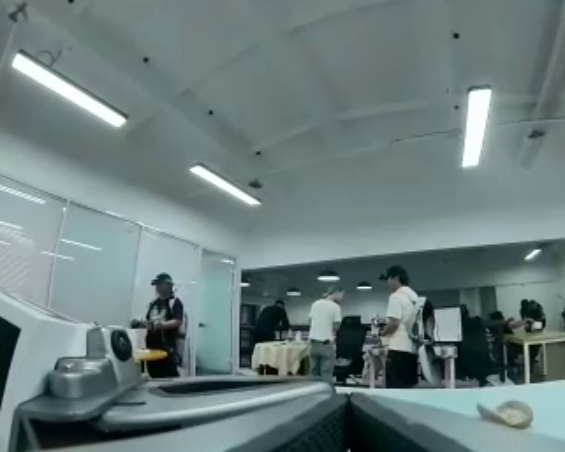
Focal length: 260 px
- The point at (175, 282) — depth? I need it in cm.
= 400.1
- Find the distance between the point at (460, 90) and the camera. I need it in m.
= 2.498
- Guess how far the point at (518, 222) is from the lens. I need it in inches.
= 113.1
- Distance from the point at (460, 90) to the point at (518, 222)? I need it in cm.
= 206.6
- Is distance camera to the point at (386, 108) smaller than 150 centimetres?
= no
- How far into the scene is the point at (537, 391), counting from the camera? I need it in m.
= 0.604
